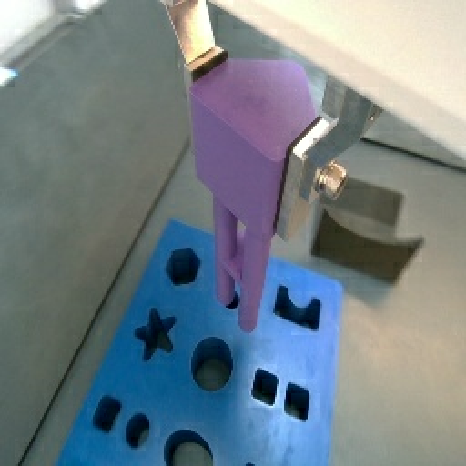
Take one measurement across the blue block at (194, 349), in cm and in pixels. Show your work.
True span ≈ 23.1 cm
Edges: (114, 343), (335, 360)
Span in pixels = √((335 - 114)² + (360 - 343)²) = 222 px
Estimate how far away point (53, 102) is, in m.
0.333
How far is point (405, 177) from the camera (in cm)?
49.2
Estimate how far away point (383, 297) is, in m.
0.383
